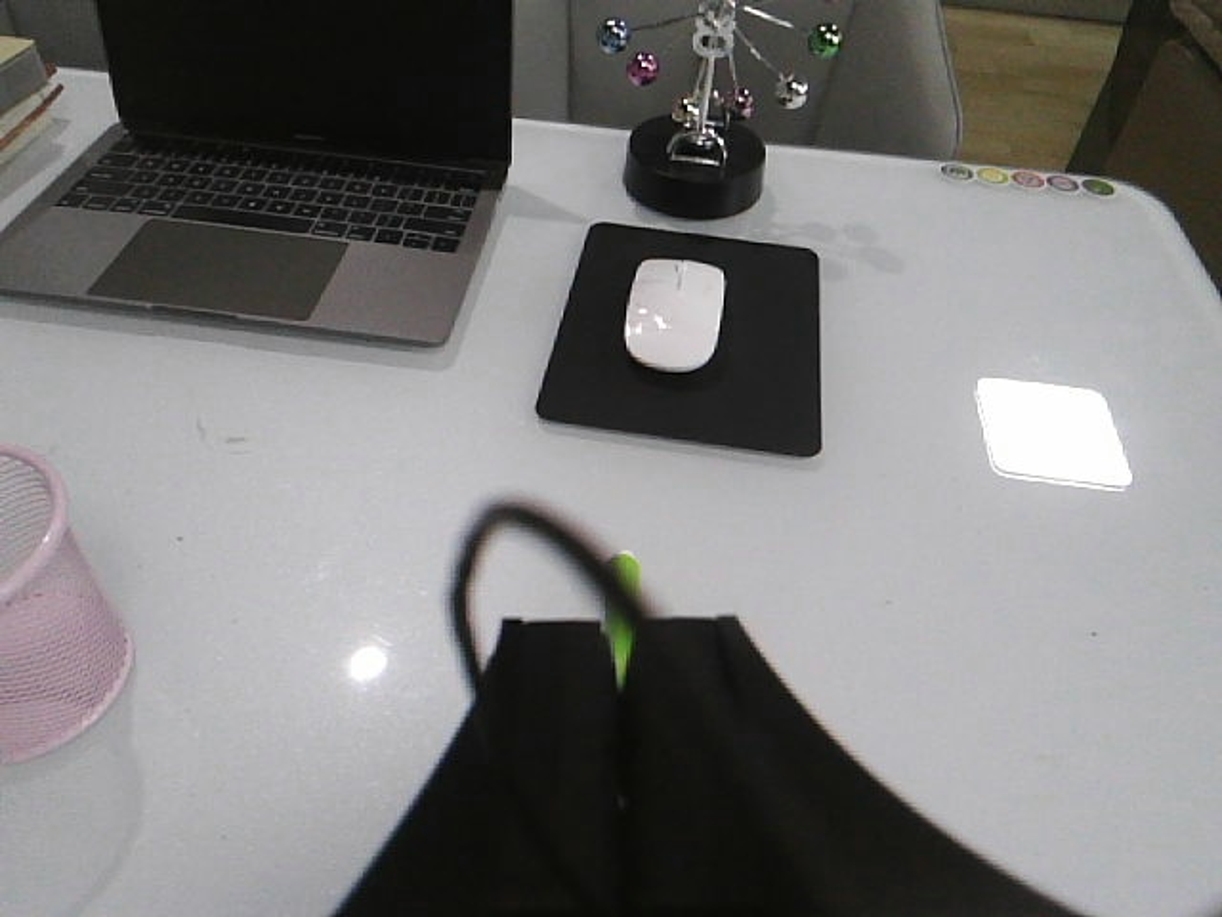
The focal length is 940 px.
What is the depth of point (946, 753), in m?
0.406
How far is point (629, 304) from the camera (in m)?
0.580
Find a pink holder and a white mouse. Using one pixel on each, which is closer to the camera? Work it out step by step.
Pink holder: at (65, 648), depth ≈ 36.6 cm
White mouse: at (673, 316), depth ≈ 57.4 cm
Depths: 36.6 < 57.4
Closer: pink holder
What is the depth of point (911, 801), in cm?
39.1
